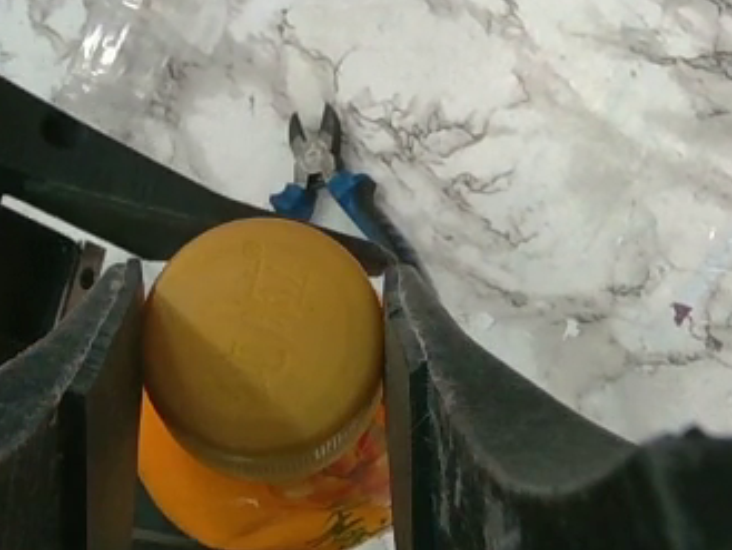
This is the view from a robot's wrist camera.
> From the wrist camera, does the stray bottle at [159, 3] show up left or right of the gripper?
Left.
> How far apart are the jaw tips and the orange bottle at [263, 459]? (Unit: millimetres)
34 millimetres.
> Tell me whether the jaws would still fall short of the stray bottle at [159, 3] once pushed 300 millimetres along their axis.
Yes.
